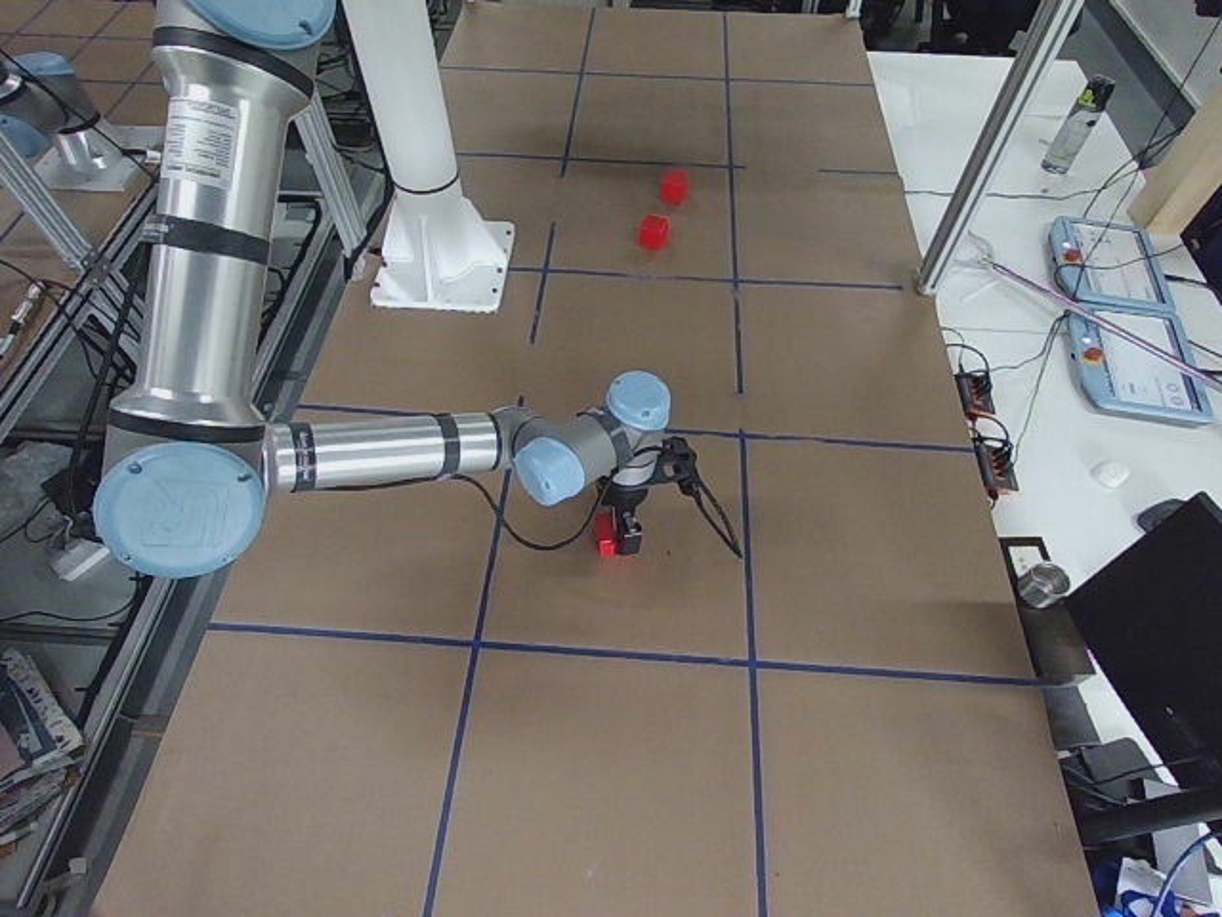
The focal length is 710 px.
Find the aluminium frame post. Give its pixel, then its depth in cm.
(1049, 31), 102.0 cm
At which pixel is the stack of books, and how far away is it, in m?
(41, 751), 1.521 m
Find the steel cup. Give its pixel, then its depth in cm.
(1043, 585), 108.5 cm
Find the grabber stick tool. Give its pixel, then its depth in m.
(1190, 363), 1.419 m
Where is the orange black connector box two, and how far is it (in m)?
(993, 453), 1.297 m
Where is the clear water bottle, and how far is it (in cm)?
(1075, 130), 178.4 cm
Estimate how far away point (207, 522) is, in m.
0.57
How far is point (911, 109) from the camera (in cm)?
202.4
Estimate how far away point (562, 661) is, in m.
1.01
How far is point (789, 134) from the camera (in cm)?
177.6
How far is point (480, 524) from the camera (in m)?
1.14
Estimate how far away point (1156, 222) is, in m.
1.71
